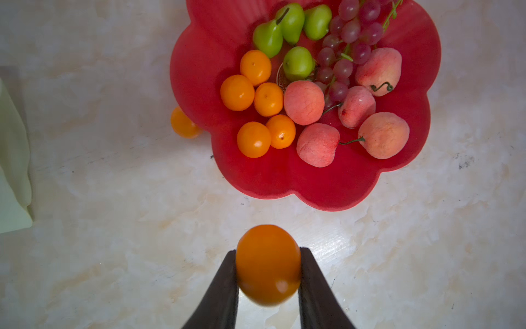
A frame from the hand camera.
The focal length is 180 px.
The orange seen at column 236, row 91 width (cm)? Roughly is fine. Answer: 3 cm
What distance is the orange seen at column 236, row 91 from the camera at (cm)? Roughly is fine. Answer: 17 cm
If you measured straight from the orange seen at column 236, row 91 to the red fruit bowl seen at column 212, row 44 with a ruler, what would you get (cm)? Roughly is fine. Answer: 5 cm
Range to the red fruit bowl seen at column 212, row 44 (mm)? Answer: 168 mm
